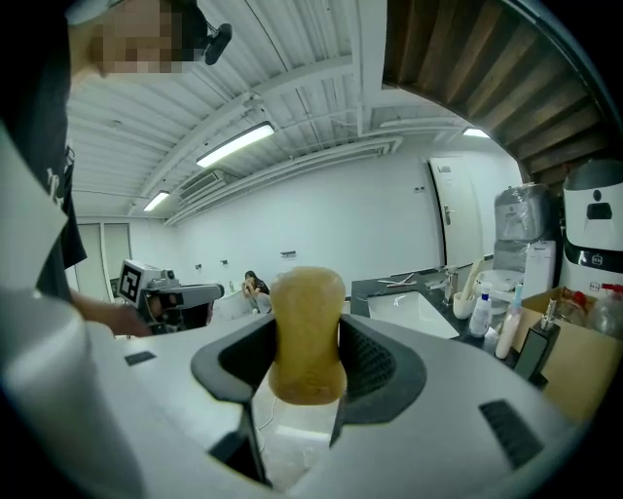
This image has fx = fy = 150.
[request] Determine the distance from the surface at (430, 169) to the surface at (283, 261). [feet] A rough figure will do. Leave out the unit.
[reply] 11
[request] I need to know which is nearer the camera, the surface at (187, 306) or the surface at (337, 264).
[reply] surface at (187, 306)
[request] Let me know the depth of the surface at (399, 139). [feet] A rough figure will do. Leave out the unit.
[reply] 6
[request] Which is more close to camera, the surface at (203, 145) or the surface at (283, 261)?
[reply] surface at (203, 145)
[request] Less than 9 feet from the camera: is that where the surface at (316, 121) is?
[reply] Yes
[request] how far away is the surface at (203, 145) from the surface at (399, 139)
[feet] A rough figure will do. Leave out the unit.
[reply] 10
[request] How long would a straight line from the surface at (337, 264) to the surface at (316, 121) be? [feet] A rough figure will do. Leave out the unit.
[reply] 8
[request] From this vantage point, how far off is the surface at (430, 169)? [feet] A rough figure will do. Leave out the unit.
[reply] 7
